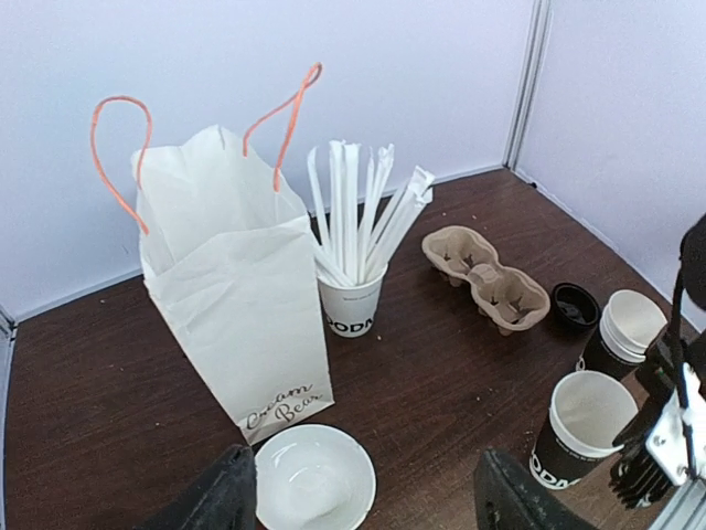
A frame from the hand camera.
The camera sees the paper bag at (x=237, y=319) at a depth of 26 cm.
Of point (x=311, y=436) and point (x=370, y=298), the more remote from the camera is point (x=370, y=298).
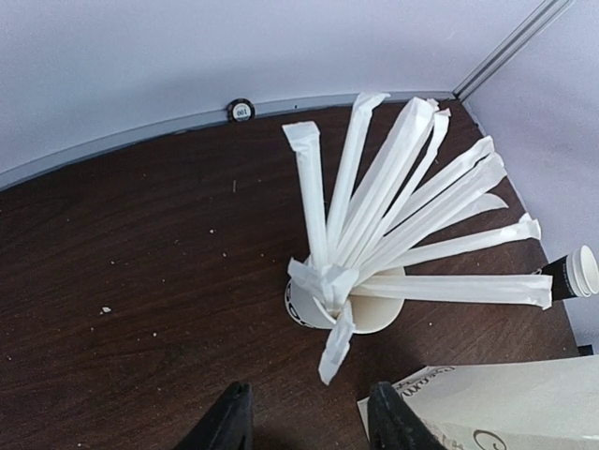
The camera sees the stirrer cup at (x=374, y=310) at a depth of 26 cm.
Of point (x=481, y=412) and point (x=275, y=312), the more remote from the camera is point (x=275, y=312).
